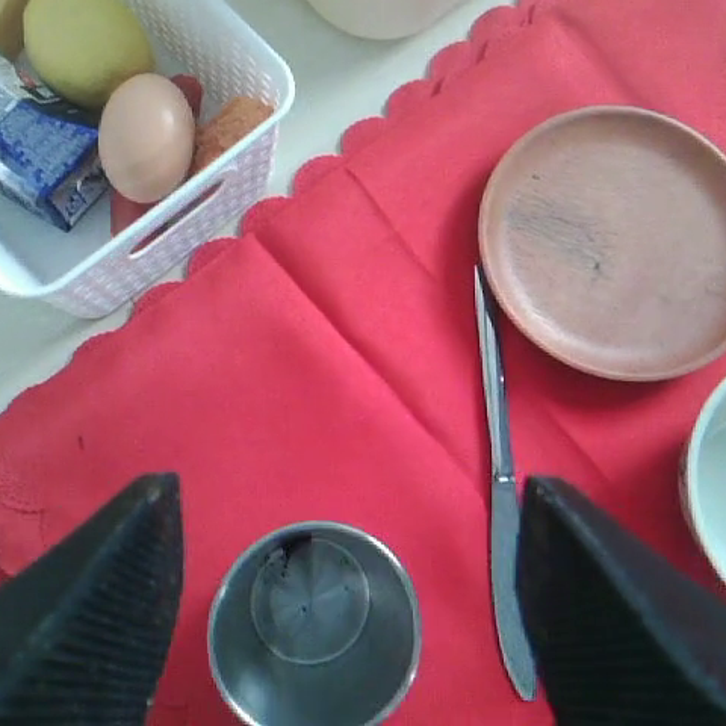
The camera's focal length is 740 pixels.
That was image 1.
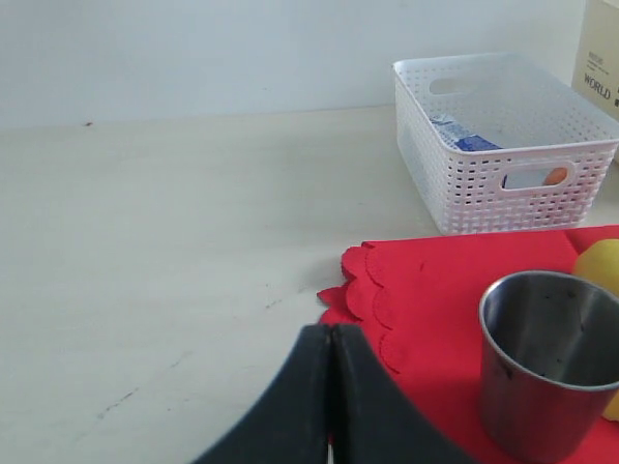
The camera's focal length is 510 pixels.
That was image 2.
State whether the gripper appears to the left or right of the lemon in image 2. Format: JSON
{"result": "left"}
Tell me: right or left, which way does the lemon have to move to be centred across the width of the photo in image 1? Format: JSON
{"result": "right"}
